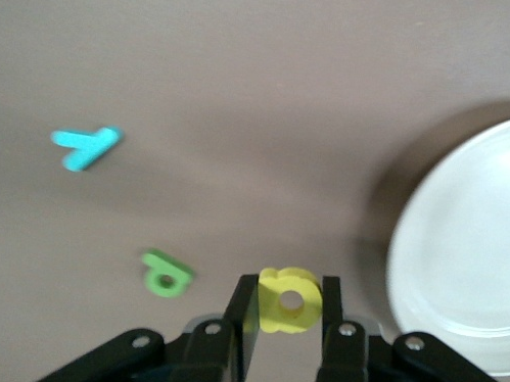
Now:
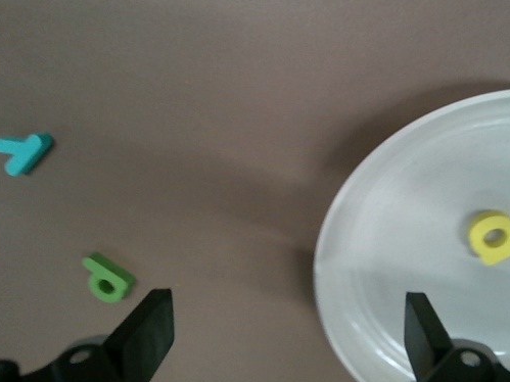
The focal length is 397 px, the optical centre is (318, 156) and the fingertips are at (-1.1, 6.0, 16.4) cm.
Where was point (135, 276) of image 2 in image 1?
[197, 271]
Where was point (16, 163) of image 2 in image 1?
[78, 158]
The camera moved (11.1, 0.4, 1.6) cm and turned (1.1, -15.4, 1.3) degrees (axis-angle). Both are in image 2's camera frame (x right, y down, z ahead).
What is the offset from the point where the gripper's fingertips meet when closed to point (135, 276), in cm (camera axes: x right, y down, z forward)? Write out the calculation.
In image 1: (197, 271)
Lens distortion: small
Without the rotation = (197, 271) rotated by (-1.1, 15.4, -1.3) degrees = (309, 276)
Disparity in x = 309 - 135 = 174 px
Pixels from centre = 309 - 318 = -9 px
Depth = (focal length * move right - pixels from centre * move ahead) / disparity = (397 * 11.1 - (-9) * 1.6) / 174 = (4406.7 - (-14.4)) / 174 = 4421.1 / 174 = 25.4 cm
Right of the camera = (x - centre x) * depth / focal length = (135 - 318) * 25.4 / 397 = -11.7 cm
Down from the camera = (y - centre y) * depth / focal length = (276 - 156) * 25.4 / 397 = 7.7 cm
Offset = (right, down, depth) - fingertips = (-11.7, 7.7, 25.4) - (-1.1, 6.0, 16.4) = (-10.6, 1.7, 9.0) cm
Would closing now pinch that exact spot? no
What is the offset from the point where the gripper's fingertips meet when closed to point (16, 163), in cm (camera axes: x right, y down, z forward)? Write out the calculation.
In image 1: (78, 158)
Lens distortion: small
Without the rotation = (78, 158) rotated by (-1.1, 15.4, -1.3) degrees = (206, 169)
Disparity in x = 206 - 16 = 190 px
Pixels from centre = 206 - 318 = -112 px
Depth = (focal length * move right - pixels from centre * move ahead) / disparity = (397 * 11.1 - (-112) * 1.6) / 190 = (4406.7 - (-179.2)) / 190 = 4585.9 / 190 = 24.1 cm
Right of the camera ~ -18.5 cm
Down from the camera ~ 0.4 cm
Offset = (right, down, depth) - fingertips = (-18.5, 0.4, 24.1) - (-1.1, 6.0, 16.4) = (-17.4, -5.6, 7.7) cm
Would closing now pinch that exact spot? no
